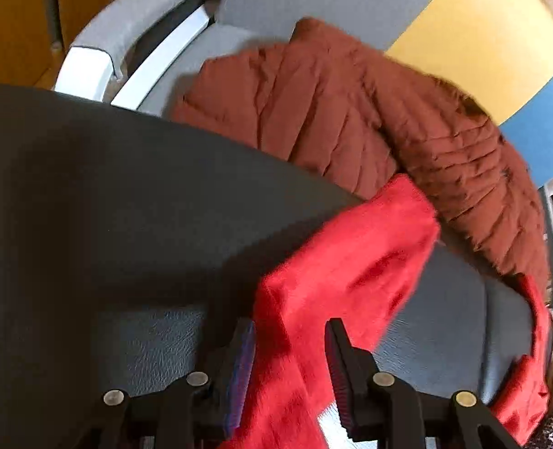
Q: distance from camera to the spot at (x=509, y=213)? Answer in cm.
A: Roughly 38.0 cm
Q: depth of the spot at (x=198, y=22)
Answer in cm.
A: Roughly 49.8 cm
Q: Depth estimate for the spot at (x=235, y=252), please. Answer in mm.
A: Roughly 167 mm
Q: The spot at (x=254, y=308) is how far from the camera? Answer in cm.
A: Roughly 14.9 cm
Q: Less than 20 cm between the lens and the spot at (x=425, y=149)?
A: No
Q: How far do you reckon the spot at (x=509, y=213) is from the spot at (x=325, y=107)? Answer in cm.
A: Roughly 38.3 cm
